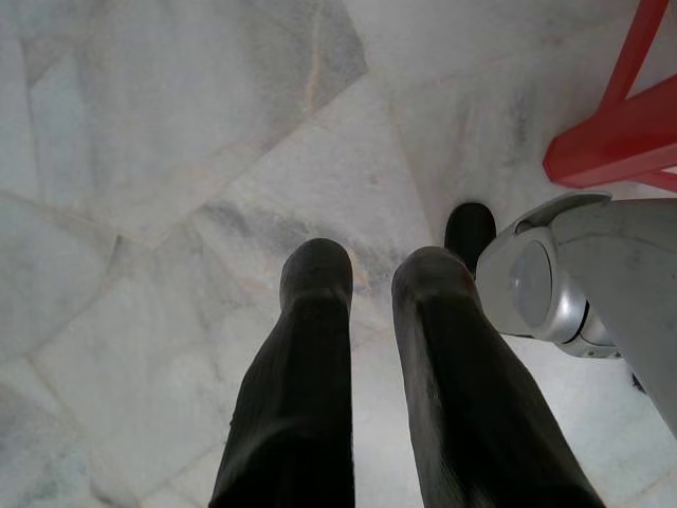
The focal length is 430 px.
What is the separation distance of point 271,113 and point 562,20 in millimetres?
430

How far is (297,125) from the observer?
64.6 centimetres

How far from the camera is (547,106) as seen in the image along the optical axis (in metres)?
0.598

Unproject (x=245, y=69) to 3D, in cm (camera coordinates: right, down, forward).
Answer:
(-14.5, -28.0, 64.9)

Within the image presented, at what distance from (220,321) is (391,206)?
1.082 feet

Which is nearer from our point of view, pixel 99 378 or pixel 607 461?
pixel 607 461

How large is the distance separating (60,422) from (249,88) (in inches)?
26.21

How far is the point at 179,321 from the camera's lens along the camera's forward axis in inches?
27.76

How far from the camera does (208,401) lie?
713mm

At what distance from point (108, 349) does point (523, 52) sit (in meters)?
0.802

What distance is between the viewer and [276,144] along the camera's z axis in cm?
65.3

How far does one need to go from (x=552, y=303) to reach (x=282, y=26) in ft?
1.858

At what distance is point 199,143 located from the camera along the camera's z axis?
0.669 meters

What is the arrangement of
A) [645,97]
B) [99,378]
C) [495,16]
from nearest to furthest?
1. [645,97]
2. [495,16]
3. [99,378]

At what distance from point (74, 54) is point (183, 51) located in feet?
0.614

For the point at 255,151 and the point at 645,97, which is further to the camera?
the point at 255,151

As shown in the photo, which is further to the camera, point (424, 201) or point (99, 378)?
point (99, 378)

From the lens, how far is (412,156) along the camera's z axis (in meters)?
0.628

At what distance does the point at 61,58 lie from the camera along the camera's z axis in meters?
0.689

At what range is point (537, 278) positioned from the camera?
0.285 m

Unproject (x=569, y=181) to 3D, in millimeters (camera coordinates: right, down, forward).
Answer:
(307, -97, 573)

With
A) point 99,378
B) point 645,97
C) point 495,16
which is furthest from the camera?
point 99,378

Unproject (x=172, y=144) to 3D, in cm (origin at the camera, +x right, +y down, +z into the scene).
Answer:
(-26.6, -17.2, 67.6)
